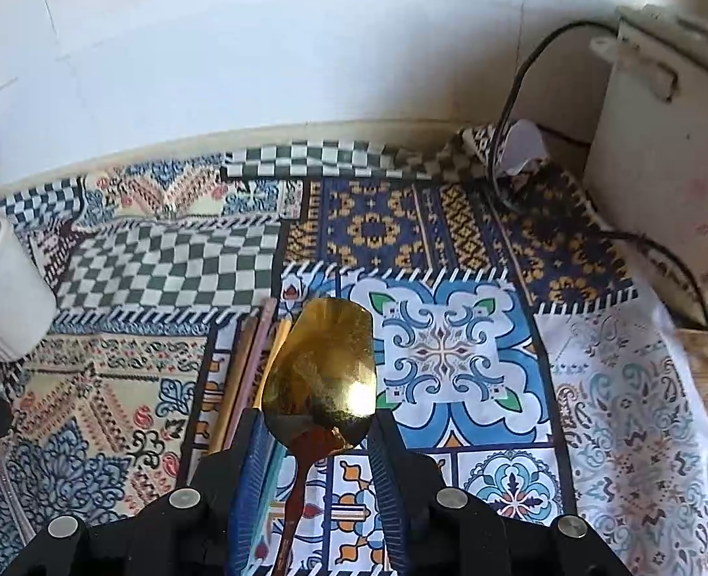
Of the point at column 148, row 70 and the white ribbed plastic cup @ column 1, row 296, which has the smaller depth? Answer in a sentence.
Answer: The white ribbed plastic cup @ column 1, row 296 is nearer.
Of the colourful patchwork-patterned cloth @ column 461, row 342 and the shiny gold metal spoon @ column 320, row 375, which has the smaller depth? Answer in a sentence.
Answer: The shiny gold metal spoon is nearer.
Of the point at column 250, row 394 and the point at column 330, row 219, which has the smaller depth? Answer in a sentence.
Answer: The point at column 250, row 394 is nearer.
Of the point at column 448, row 267 and the point at column 240, row 155, which has the smaller depth? Answer in a sentence.
Answer: The point at column 448, row 267 is nearer.
How far is the point at column 122, row 255 from where the picture was taken? No need to be exact. Tell me briefly.
Answer: Approximately 31 centimeters.
Estimate the camera's range to the point at column 471, row 41. No need to be exact. Answer in a sentence.
Answer: That's 32 centimeters.
